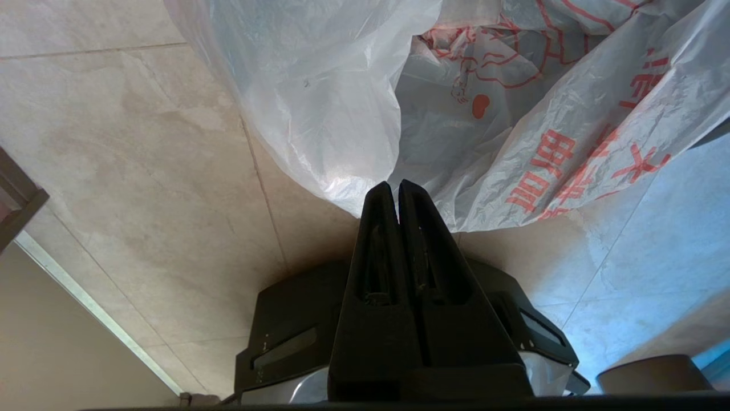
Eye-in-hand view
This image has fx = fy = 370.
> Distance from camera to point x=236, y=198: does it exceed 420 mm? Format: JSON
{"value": true}
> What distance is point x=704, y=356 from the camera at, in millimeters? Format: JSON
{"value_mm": 1035}
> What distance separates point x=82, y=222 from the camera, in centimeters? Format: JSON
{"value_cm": 56}
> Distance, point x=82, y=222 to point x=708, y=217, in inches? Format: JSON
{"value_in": 42}
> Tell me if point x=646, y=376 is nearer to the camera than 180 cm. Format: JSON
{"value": true}
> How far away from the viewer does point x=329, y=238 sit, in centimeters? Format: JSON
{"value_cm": 61}
